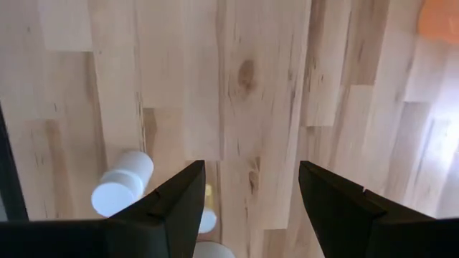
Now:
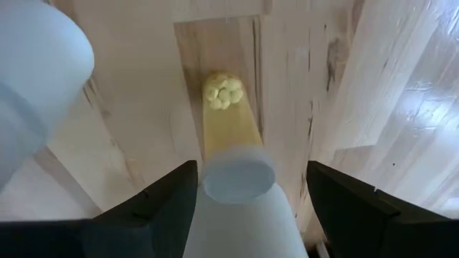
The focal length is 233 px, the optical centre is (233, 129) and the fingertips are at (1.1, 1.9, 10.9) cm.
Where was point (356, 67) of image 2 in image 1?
[263, 184]
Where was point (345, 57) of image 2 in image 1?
[257, 179]
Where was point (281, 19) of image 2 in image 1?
[227, 162]
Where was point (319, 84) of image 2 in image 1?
[247, 190]
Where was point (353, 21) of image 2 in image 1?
[257, 165]
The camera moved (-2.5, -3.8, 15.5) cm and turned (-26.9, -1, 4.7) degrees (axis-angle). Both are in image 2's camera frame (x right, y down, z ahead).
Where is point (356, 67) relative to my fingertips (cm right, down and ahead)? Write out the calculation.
In image 1: (263, 184)
Lens distortion: small
Without the rotation = (263, 184) rotated by (26.9, 1, -4.7) degrees = (267, 70)
Shift in x = 267 - 356 = -89 px
Pixels from centre = 267 - 233 = 34 px
Depth = (focal length * move right - pixels from centre * move ahead) / shift = (233 * (-2.5) - 34 * 15.5) / (-89) = (-582.5 - 527) / (-89) = -1109.5 / (-89) = 12.5 cm
Right of the camera = (x - centre x) * depth / focal length = (356 - 233) * 12.5 / 233 = 6.6 cm
Down from the camera = (y - centre y) * depth / focal length = (67 - 129) * 12.5 / 233 = -3.3 cm
From the fingertips = (right, down, depth) - fingertips = (6.6, -3.3, 12.5) - (1.1, 1.9, 10.9) = (5.5, -5.2, 1.6) cm
Between the fingers? no
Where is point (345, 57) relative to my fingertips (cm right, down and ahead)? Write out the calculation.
In image 1: (257, 179)
Lens distortion: small
Without the rotation = (257, 179) rotated by (26.9, 1, -4.7) degrees = (261, 65)
Shift in x = 261 - 345 = -84 px
Pixels from centre = 261 - 233 = 28 px
Depth = (focal length * move right - pixels from centre * move ahead) / shift = (233 * (-2.5) - 28 * 15.5) / (-84) = (-582.5 - 434) / (-84) = -1016.5 / (-84) = 12.1 cm
Right of the camera = (x - centre x) * depth / focal length = (345 - 233) * 12.1 / 233 = 5.8 cm
Down from the camera = (y - centre y) * depth / focal length = (57 - 129) * 12.1 / 233 = -3.7 cm
From the fingertips = (right, down, depth) - fingertips = (5.8, -3.7, 12.1) - (1.1, 1.9, 10.9) = (4.7, -5.6, 1.2) cm
Between the fingers? no
